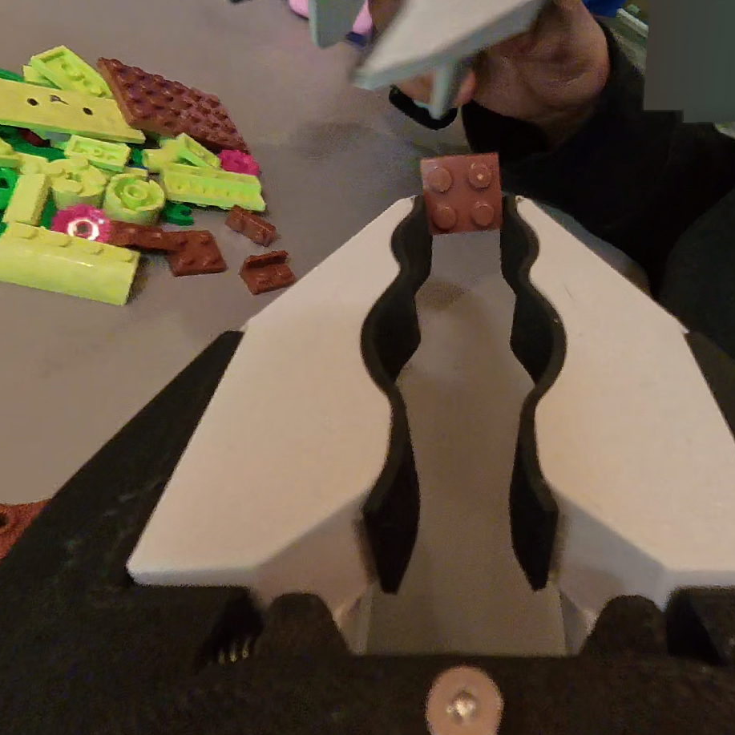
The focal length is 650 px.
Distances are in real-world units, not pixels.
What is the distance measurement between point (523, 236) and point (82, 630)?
3.36 inches

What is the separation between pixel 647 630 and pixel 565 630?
0.15 meters

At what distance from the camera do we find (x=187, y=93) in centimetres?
24.9

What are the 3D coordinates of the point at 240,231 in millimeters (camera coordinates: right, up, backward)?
(-42, 49, -229)

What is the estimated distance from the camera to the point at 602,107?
0.28 meters

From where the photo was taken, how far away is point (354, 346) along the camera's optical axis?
9.4cm

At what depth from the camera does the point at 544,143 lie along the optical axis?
1.028 feet

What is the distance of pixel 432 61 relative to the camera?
0.496ft

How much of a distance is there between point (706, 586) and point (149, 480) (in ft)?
0.20

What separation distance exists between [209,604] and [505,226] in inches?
3.59

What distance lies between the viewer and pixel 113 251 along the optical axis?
0.20 metres

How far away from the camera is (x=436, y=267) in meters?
0.27

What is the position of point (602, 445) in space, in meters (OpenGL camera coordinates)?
(0.029, -0.009, -0.076)

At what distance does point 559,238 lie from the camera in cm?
11.0

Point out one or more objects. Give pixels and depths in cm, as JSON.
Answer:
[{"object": "small brown brick", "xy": [461, 205], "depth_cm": 12.8}]
